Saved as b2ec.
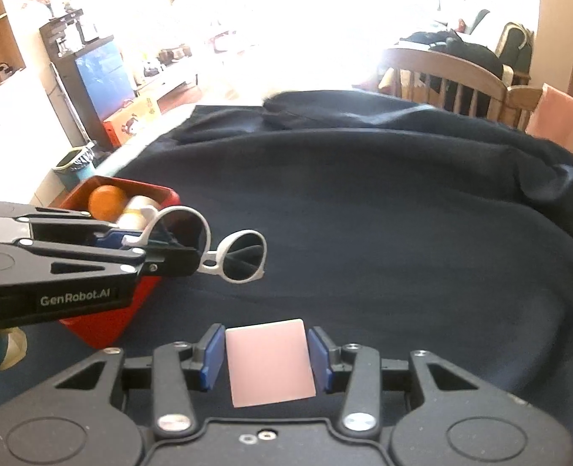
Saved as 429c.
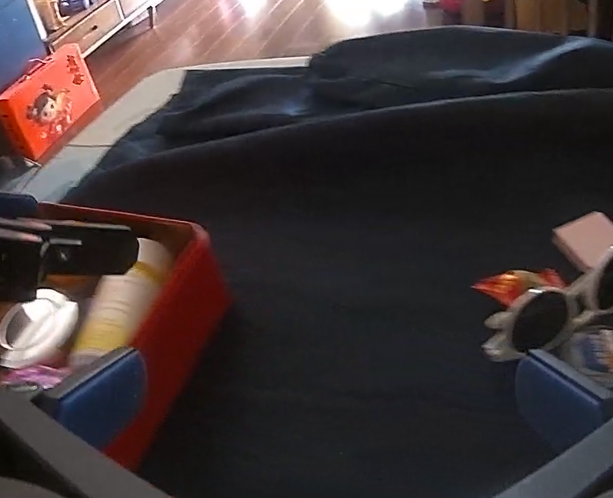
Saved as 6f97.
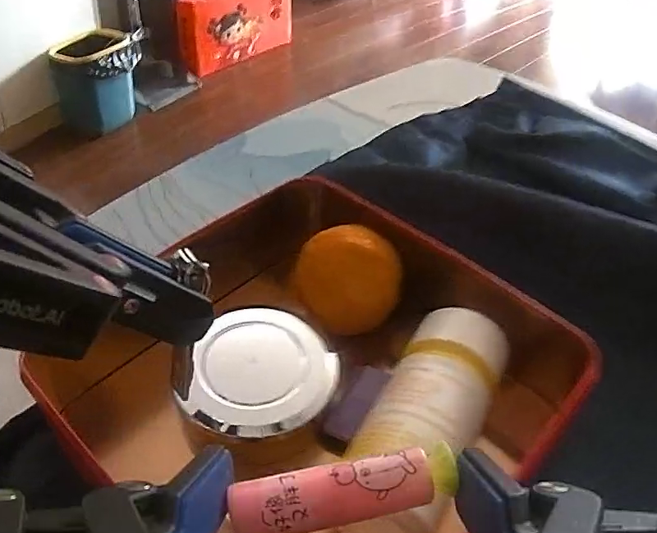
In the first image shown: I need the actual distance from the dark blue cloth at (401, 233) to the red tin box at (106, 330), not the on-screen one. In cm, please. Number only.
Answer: 32.4
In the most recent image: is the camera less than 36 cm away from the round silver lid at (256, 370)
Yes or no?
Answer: Yes.
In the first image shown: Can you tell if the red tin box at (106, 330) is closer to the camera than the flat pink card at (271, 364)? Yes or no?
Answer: No.
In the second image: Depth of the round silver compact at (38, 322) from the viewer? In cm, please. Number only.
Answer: 37.3
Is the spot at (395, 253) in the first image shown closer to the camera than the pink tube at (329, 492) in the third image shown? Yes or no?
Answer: No.
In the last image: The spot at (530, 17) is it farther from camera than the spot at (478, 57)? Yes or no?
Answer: Yes.
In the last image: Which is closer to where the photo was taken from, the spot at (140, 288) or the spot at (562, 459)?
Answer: spot at (140, 288)
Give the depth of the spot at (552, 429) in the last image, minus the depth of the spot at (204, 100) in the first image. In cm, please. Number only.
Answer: -247.3
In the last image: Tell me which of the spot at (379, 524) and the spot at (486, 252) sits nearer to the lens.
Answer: spot at (379, 524)
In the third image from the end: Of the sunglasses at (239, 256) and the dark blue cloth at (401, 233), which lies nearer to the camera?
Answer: sunglasses
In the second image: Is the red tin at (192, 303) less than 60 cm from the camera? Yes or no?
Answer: Yes.
